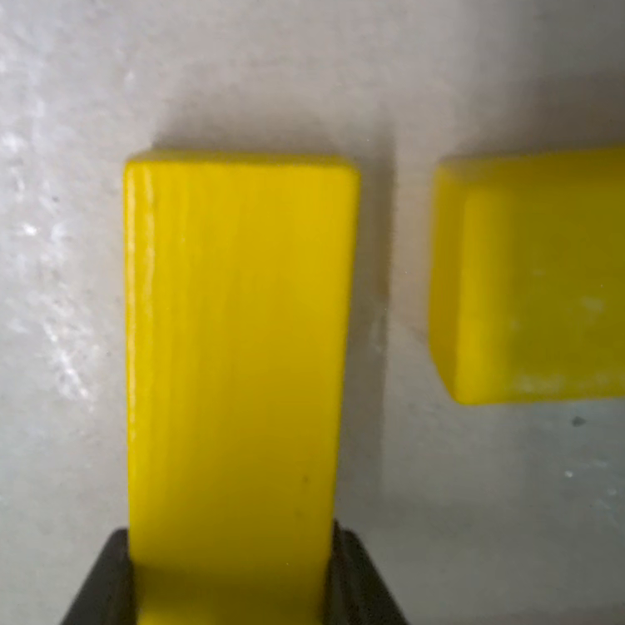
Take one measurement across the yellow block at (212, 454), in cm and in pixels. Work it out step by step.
Real size ≈ 2.9 cm
Edge pixels: (128, 451), (335, 459)
Size in the image = √((335 - 128)² + (459 - 451)²) = 207 px
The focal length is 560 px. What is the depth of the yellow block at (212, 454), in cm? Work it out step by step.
Distance = focal length · real size / size in the image = 560 · 2.9 / 207 = 7.8 cm
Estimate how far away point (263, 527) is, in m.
0.080
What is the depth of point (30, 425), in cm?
10.1
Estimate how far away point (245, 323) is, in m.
0.074
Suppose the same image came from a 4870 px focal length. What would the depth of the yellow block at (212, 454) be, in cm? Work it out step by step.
Distance = focal length · real size / size in the image = 4870 · 2.9 / 207 = 68.2 cm
